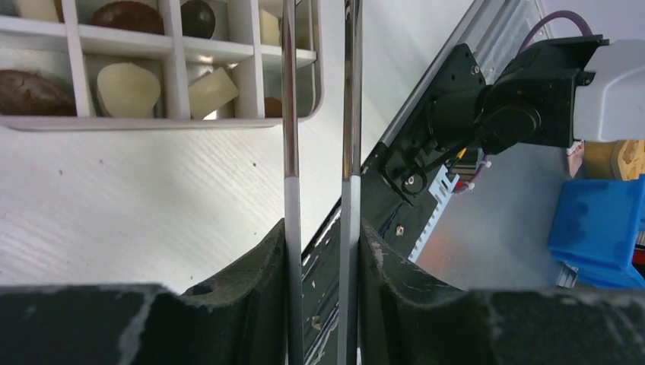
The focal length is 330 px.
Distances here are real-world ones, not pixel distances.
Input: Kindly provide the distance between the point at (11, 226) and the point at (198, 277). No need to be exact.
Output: ~0.11 metres
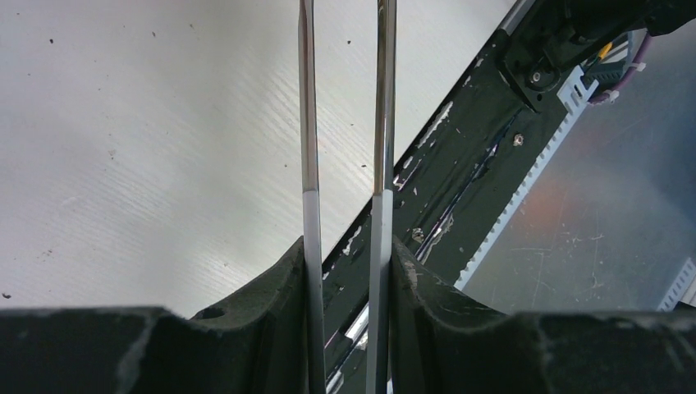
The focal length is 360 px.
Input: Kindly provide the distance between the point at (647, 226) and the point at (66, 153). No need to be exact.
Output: ~0.59 metres
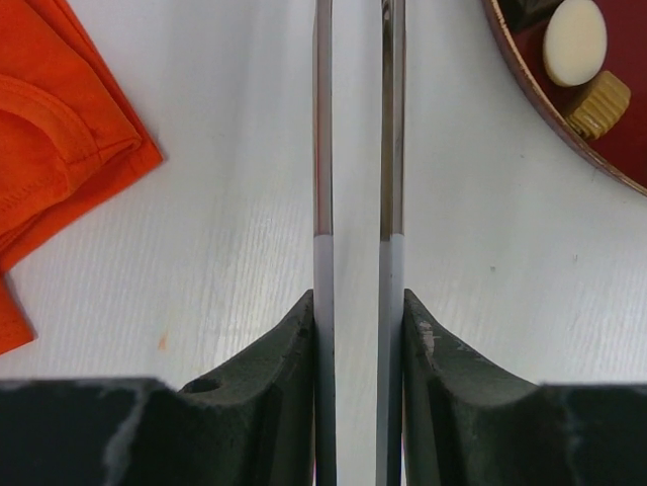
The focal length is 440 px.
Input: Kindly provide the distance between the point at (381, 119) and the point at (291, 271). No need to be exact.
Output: ~0.09 metres
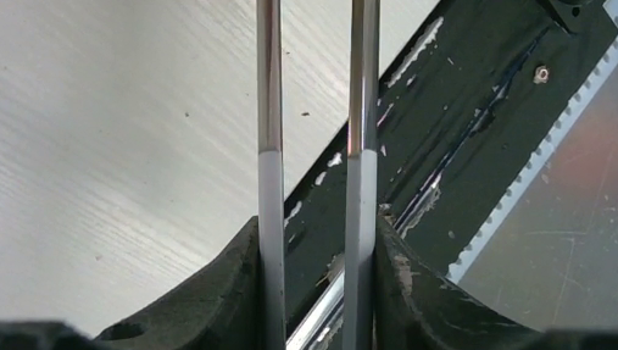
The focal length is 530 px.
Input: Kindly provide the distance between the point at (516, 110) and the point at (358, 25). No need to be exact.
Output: ~0.23 metres
